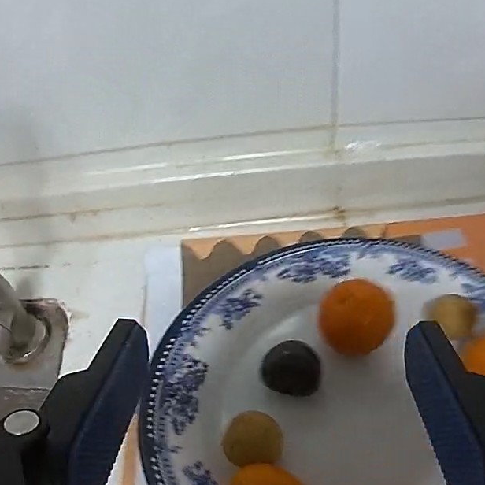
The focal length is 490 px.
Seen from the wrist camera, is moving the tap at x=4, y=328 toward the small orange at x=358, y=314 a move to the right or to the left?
right

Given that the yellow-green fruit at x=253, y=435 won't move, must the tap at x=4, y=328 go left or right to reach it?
right

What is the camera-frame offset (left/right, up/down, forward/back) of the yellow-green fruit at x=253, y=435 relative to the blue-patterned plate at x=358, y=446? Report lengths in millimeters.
49 to the left, 15 up, 15 back

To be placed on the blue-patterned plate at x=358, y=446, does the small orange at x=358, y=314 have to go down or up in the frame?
down

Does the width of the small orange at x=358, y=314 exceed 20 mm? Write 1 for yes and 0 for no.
1

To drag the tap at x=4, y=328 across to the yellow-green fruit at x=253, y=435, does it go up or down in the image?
down

